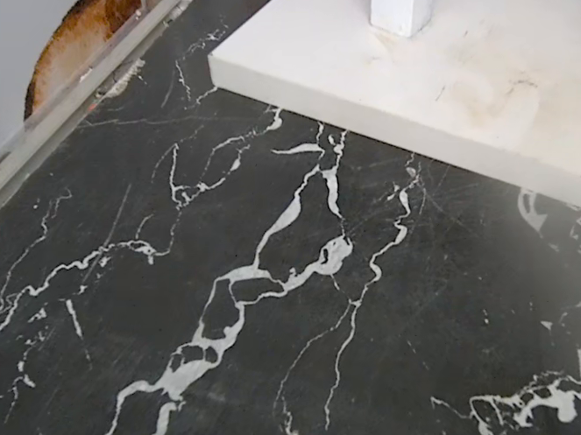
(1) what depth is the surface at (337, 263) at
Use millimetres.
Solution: 226 millimetres
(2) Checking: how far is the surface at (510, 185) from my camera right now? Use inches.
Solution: 9.8 inches
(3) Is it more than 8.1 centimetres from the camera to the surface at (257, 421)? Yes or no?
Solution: Yes
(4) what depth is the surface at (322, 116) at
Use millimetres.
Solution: 285 millimetres
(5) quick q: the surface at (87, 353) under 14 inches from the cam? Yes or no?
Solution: Yes
